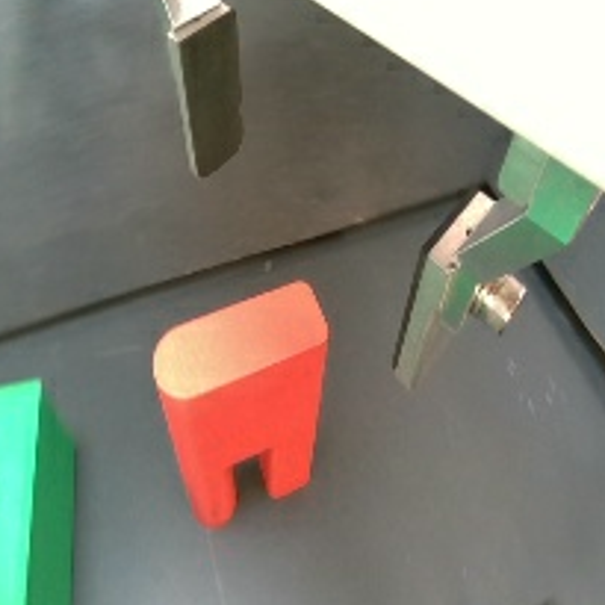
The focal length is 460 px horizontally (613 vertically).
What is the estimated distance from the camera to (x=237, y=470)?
246 millimetres

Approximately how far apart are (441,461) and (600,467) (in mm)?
91

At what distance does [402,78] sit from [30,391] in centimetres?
27.3

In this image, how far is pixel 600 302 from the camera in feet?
0.965

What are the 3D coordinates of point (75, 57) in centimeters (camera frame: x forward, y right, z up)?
(26.6, -13.2, 10.7)

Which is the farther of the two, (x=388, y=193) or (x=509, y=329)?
(x=388, y=193)

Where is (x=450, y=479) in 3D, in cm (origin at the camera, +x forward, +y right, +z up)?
(25.2, 8.1, -7.3)

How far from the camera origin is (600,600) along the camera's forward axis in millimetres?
226

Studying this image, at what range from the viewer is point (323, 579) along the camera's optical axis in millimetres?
222

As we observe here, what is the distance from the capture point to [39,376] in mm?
266

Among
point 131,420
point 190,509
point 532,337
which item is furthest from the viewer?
point 532,337

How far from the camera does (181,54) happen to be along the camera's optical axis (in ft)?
0.404

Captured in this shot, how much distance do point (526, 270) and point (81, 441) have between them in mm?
302

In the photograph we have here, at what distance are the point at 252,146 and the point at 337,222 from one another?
71 millimetres

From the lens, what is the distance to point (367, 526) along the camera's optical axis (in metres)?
0.236

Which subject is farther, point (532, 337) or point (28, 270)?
point (532, 337)

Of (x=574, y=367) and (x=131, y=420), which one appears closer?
(x=131, y=420)

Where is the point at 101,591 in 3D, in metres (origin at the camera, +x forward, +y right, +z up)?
(0.212, -0.097, -0.105)

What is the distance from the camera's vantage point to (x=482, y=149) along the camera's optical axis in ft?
1.162

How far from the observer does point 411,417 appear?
268mm

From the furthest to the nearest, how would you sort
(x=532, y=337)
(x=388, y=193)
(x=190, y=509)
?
(x=388, y=193), (x=532, y=337), (x=190, y=509)

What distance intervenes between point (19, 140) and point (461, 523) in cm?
29.4

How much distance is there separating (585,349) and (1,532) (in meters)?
0.330
